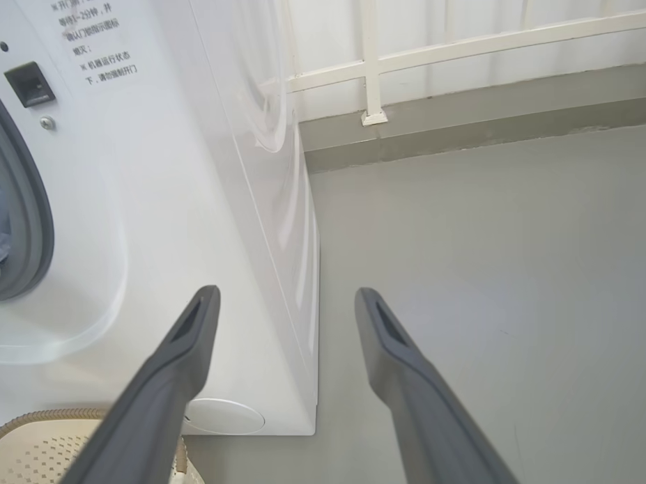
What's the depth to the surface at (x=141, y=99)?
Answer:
The surface at (x=141, y=99) appears at a camera distance of 14.7 centimetres.
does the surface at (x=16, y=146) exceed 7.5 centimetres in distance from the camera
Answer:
yes
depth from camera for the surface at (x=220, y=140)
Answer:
The scene depth at the surface at (x=220, y=140) is 18.3 centimetres.
